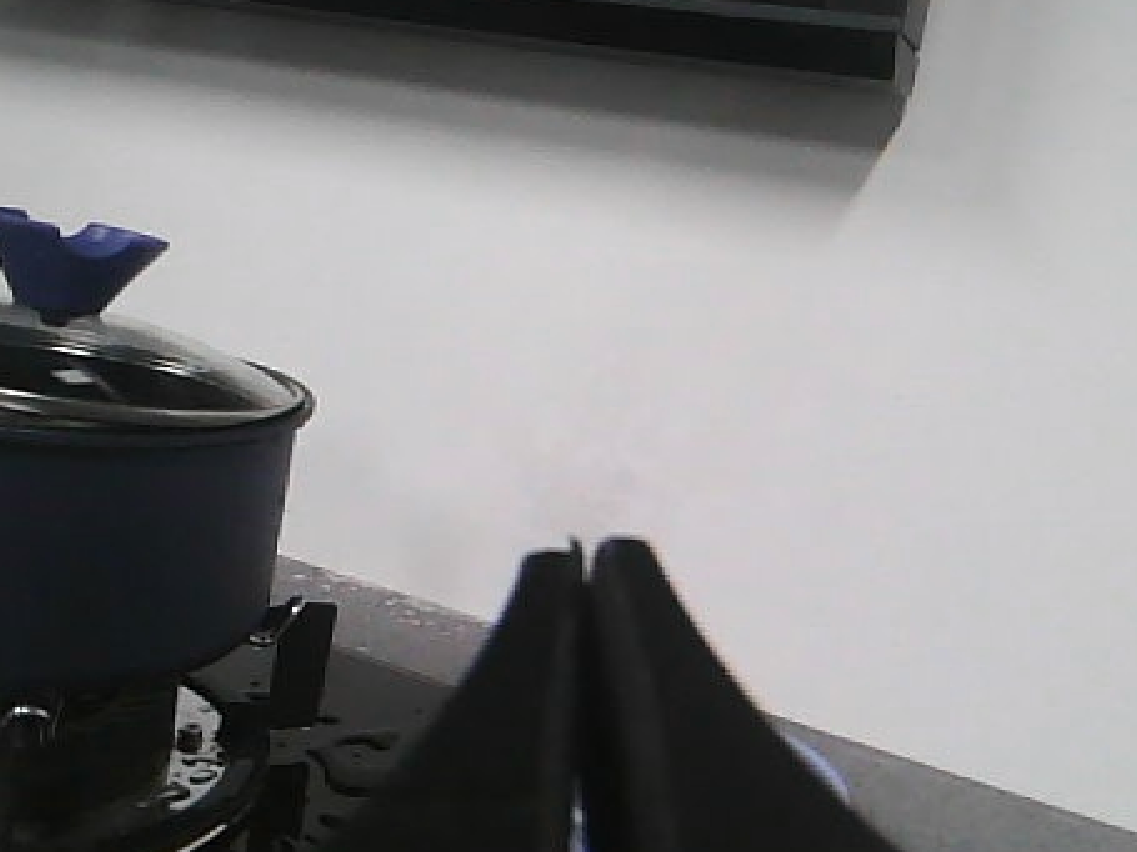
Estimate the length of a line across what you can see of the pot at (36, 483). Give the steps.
Real size ~ 14.5 cm
Edge pixels: (51, 226), (51, 690)
Size in pixels = 690 - 226 = 464 px
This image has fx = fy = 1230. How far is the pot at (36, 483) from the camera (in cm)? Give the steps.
Distance = focal length * real size / size in pixels = 1230 * 14.5 / 464 = 38.4 cm
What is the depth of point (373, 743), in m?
0.49
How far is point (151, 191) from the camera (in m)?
0.73
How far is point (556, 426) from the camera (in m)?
0.64
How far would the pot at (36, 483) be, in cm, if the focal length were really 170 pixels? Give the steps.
Distance = focal length * real size / size in pixels = 170 * 14.5 / 464 = 5.3 cm
